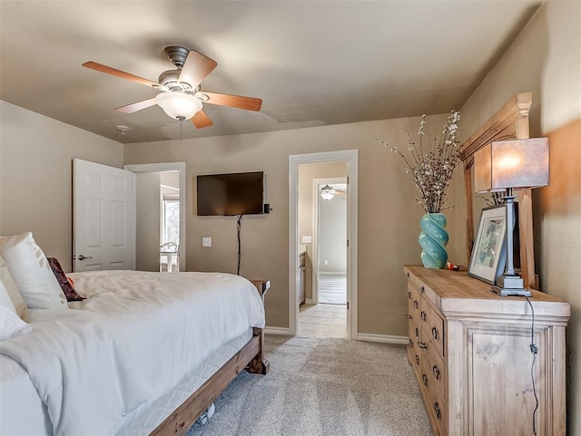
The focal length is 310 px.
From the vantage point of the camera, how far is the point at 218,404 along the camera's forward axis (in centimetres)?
211

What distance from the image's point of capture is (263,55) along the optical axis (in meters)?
2.08

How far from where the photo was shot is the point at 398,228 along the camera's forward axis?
3318 millimetres

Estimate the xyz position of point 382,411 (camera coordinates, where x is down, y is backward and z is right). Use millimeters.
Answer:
(1280, -2021, 607)

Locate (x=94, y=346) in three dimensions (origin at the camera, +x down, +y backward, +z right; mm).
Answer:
(465, -1106, -706)

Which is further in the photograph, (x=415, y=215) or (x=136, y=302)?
(x=415, y=215)

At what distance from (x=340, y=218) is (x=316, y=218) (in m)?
3.30

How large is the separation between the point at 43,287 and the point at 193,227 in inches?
102

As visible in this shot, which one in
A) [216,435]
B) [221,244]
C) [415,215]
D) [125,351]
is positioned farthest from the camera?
[221,244]

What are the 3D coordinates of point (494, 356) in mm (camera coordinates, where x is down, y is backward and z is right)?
(632, -1396, 928)

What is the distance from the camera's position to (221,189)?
3.81m

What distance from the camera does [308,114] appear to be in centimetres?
316

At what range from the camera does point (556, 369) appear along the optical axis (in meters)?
1.32

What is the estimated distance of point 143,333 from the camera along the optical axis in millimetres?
1328

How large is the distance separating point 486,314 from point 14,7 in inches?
111

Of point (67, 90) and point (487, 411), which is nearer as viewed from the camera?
point (487, 411)

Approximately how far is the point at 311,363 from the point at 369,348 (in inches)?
28.4

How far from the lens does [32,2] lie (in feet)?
5.20

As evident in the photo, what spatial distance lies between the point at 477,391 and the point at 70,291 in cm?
213

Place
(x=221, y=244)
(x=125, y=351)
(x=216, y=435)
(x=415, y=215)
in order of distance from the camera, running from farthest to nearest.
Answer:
(x=221, y=244), (x=415, y=215), (x=216, y=435), (x=125, y=351)

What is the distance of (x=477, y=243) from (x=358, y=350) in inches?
67.0

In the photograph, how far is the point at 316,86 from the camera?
253 centimetres

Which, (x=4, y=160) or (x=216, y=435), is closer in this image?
(x=216, y=435)
